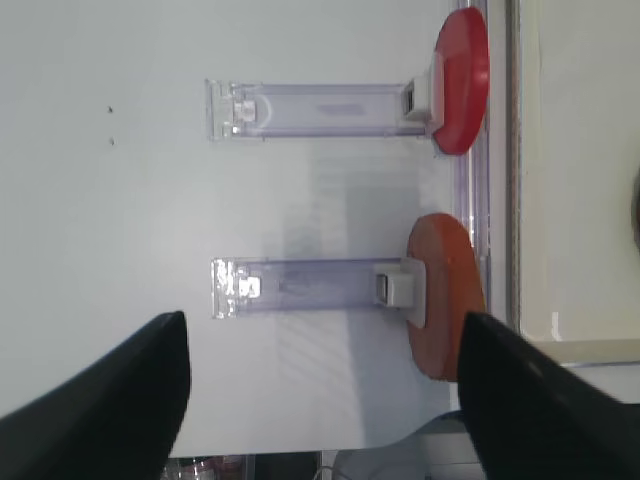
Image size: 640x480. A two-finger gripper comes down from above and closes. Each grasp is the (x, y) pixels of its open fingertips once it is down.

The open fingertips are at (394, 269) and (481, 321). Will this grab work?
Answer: Yes

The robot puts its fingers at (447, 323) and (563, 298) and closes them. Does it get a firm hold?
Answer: No

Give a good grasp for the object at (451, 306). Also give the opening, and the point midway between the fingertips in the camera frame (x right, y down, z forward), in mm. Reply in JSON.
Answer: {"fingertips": [[388, 256], [498, 244]], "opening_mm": 61, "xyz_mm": [67, 18, 269]}

